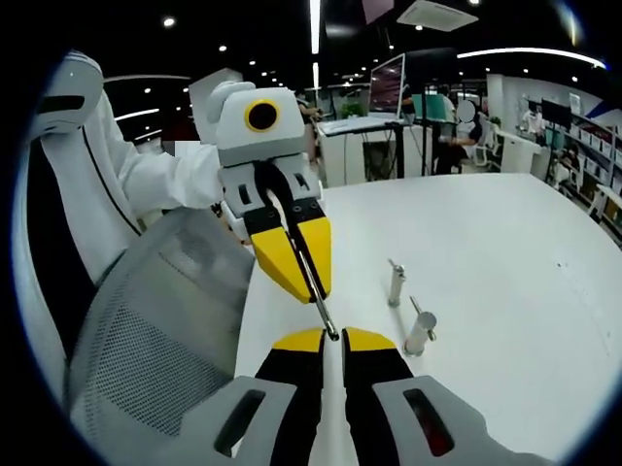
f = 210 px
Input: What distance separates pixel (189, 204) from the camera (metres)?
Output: Approx. 0.255 m
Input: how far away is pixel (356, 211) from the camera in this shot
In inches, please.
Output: Approx. 18.3 in
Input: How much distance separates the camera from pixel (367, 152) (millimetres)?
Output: Approx. 1896 mm
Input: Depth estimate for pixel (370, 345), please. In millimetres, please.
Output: Approx. 85 mm
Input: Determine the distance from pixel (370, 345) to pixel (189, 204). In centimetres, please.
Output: Approx. 29.4 cm
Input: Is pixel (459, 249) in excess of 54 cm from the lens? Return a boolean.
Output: False
